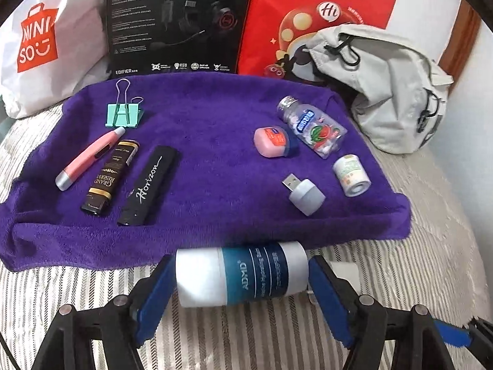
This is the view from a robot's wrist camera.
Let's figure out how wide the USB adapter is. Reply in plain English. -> 22 millimeters or so.
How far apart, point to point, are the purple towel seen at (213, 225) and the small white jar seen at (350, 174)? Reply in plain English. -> Around 134 millimeters.
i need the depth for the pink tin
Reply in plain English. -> About 182 millimeters.
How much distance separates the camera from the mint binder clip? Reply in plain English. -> About 183 millimeters from the camera.
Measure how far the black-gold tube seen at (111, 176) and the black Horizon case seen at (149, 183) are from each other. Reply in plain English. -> Looks like 38 millimeters.
